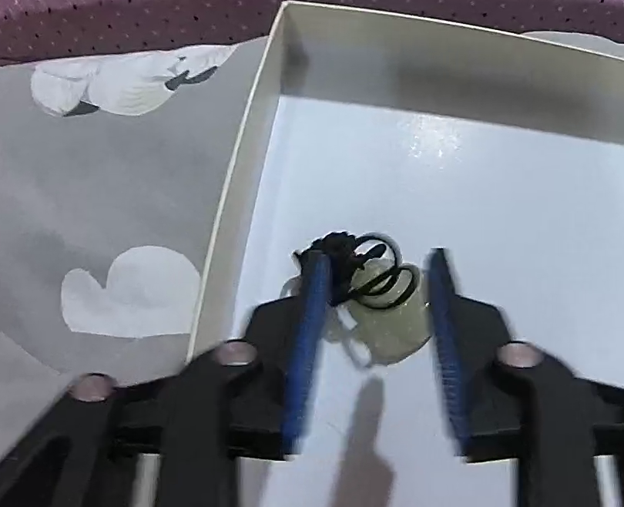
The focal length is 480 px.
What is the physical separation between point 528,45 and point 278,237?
0.420 feet

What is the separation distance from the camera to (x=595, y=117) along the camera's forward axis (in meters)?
0.186

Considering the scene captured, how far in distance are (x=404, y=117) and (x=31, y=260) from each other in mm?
169

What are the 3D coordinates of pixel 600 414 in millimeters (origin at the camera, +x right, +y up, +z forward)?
(45, -29, 65)

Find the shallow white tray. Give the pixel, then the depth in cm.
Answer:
[568,112], 18.7 cm

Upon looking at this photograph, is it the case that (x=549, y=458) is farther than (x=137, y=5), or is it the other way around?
(x=137, y=5)

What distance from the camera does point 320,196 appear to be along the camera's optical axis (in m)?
0.183

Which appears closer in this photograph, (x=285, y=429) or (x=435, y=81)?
(x=285, y=429)

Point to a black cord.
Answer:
(367, 263)

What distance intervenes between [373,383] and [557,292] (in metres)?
0.079

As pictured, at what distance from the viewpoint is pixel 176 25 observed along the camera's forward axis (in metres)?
0.685

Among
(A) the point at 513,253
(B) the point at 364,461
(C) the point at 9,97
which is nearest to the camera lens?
(B) the point at 364,461

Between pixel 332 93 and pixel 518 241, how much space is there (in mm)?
100

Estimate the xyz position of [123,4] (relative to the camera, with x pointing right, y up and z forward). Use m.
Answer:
(-0.314, 0.373, 0.640)

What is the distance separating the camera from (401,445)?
0.155 meters

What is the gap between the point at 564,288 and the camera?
0.169 meters

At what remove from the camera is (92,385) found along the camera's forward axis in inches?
2.95

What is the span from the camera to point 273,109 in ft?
0.620

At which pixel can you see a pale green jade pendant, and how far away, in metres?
(387, 324), 0.163 metres

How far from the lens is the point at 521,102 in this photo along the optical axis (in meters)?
0.189
